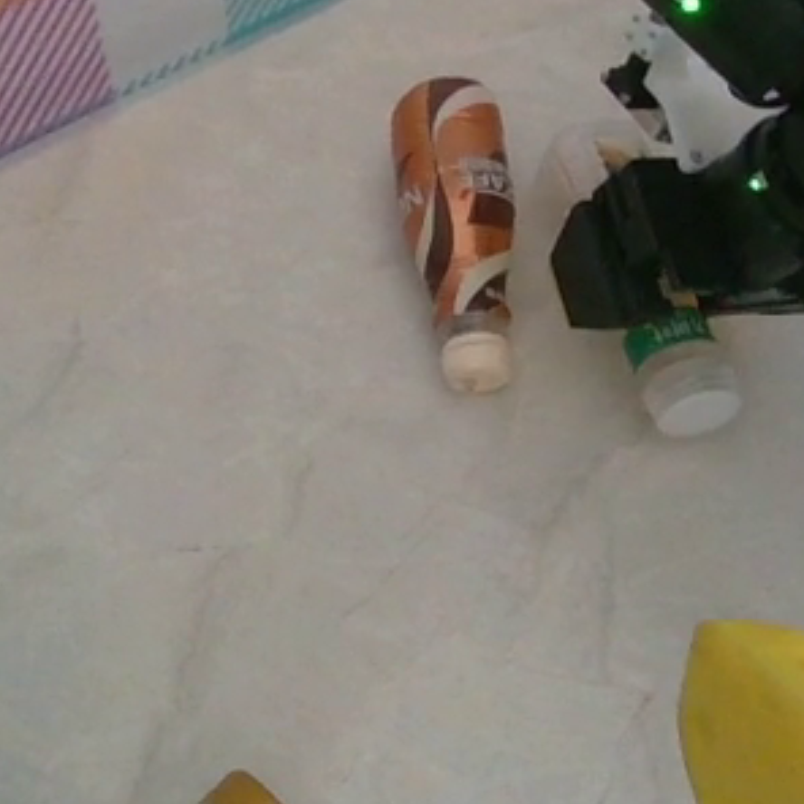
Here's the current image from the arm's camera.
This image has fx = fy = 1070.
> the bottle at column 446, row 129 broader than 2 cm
Yep
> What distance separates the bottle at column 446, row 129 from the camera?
54.4 cm
